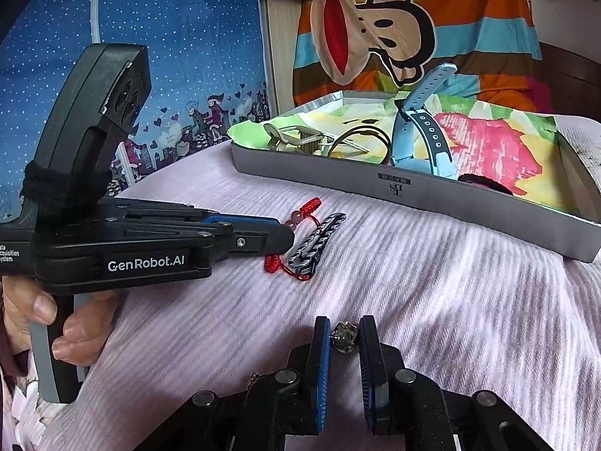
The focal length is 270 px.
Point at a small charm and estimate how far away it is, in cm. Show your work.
Pixel: (343, 337)
Edges: (344, 321), (344, 353)
Size in pixels = 353 − 321 = 32 px
Physical size ≈ 1.4 cm
Distance from the camera = focal length × physical size / size in pixels = 270 × 1.4 / 32 = 11.8 cm
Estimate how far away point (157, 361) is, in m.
0.105
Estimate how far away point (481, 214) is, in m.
0.159
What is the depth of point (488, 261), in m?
0.130
